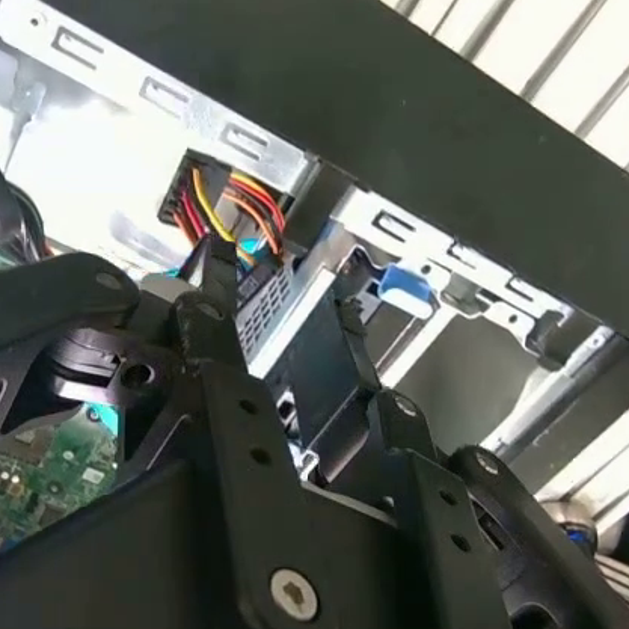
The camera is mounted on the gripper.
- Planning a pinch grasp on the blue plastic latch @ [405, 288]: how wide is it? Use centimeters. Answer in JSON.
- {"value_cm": 1.1}
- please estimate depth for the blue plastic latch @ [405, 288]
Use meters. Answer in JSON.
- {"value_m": 0.180}
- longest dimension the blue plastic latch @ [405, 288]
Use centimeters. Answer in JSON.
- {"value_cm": 1.7}
